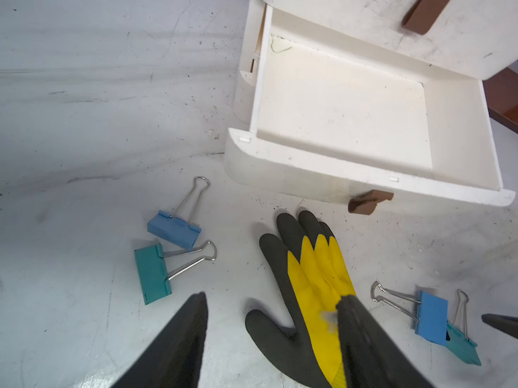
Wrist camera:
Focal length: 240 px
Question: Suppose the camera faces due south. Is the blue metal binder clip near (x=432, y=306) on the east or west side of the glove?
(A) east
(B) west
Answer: (B)

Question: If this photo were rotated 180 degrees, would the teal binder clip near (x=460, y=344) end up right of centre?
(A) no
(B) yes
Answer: (A)

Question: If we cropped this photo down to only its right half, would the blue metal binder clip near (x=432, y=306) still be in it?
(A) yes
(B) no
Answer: (A)

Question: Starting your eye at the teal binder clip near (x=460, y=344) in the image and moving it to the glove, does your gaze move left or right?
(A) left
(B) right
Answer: (A)

